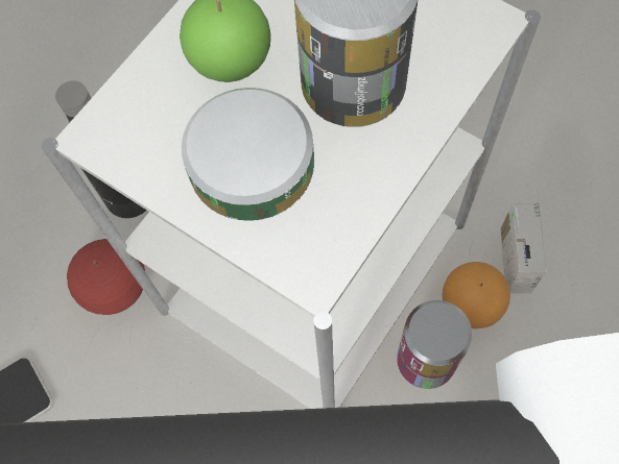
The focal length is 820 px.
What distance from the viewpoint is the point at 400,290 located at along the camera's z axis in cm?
93.3

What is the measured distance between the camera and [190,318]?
930 mm

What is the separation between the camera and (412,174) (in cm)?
55.2

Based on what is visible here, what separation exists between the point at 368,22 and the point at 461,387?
53.4cm

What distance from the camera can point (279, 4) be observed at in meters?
0.608

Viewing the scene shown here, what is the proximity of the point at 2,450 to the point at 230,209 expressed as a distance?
0.670 feet

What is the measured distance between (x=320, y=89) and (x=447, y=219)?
1.530 feet

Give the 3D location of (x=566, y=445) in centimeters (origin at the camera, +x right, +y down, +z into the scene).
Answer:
(10.5, 8.8, 33.5)

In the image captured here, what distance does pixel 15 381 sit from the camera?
2.981 ft

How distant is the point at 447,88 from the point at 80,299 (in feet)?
1.627

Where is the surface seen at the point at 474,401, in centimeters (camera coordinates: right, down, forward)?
(7.7, 7.9, 38.1)

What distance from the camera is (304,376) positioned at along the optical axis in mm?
900

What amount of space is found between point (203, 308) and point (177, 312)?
0.094 ft

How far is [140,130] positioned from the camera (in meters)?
0.572

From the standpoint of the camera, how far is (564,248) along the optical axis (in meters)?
0.952

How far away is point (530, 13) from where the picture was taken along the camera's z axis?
59.8 cm

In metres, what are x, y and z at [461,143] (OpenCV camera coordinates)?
(0.146, -0.085, 0.780)

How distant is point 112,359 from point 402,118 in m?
0.505
